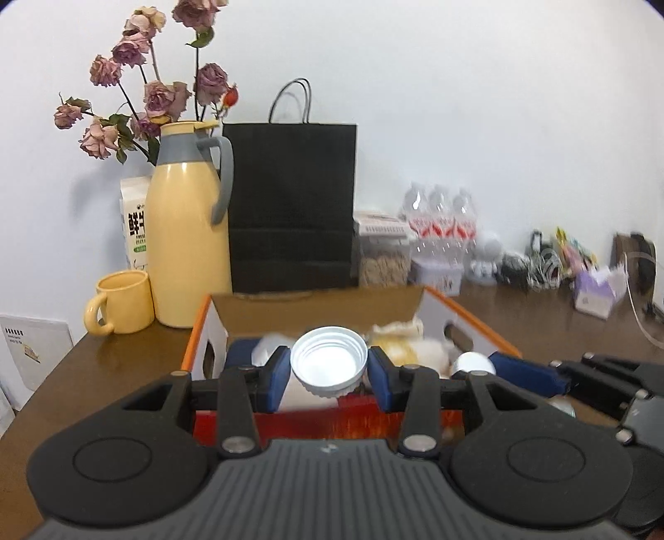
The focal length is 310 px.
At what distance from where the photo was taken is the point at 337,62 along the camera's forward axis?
566mm

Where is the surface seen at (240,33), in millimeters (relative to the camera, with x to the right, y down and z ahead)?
(-199, -547, 513)

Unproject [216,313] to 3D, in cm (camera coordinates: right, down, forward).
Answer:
(-15.4, 4.9, 40.0)

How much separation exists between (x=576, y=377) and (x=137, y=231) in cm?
60.5

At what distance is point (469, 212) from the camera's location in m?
0.68

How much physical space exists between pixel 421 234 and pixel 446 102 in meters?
0.34

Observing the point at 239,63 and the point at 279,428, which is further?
the point at 239,63

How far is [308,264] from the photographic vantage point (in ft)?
1.94

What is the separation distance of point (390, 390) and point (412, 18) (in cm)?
81.5

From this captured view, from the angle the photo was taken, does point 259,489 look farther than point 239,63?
No

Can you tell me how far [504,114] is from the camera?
25.12 inches

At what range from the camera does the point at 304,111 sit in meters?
0.60

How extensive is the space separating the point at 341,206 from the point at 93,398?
50.1 centimetres

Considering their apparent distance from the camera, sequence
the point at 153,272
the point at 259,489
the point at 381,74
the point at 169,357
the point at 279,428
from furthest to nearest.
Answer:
the point at 381,74 > the point at 153,272 > the point at 169,357 > the point at 279,428 > the point at 259,489

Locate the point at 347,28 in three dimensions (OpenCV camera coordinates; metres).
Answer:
(0.042, -0.567, 0.536)

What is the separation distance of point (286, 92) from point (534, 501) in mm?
709

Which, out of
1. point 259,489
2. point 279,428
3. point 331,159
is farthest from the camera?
point 331,159

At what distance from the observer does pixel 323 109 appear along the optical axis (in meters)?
0.60

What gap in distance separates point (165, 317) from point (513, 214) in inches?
33.45

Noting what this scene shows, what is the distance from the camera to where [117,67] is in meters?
0.36

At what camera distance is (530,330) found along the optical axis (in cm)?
47.8

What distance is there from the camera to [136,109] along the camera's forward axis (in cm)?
53.5

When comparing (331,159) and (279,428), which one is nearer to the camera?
(279,428)
